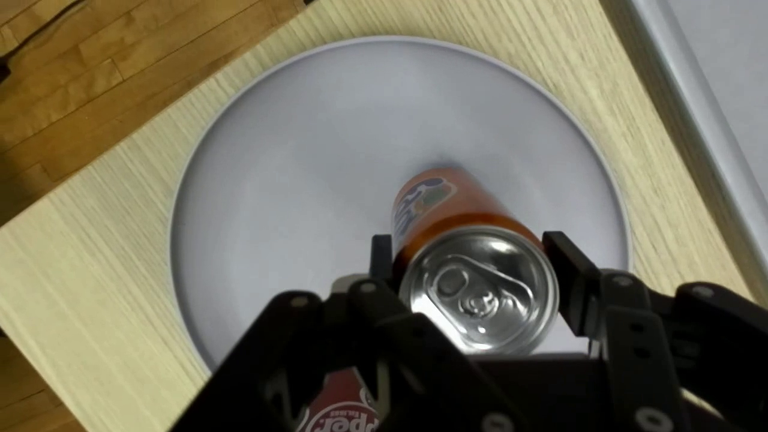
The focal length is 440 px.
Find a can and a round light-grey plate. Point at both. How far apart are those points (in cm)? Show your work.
Can: pixel (473, 272), depth: about 14.3 cm
Round light-grey plate: pixel (382, 107), depth: about 24.1 cm
Gap in the image plane: about 8.4 cm
Depth gap = 24.1 - 14.3 = 9.8 cm
Straight-line distance = sqrt(gap in the image plane^2 + depth gap^2) = sqrt(8.4^2 + 9.8^2) = 12.9 cm
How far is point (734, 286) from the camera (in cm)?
24.9
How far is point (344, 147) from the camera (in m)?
0.251
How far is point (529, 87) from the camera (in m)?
0.230
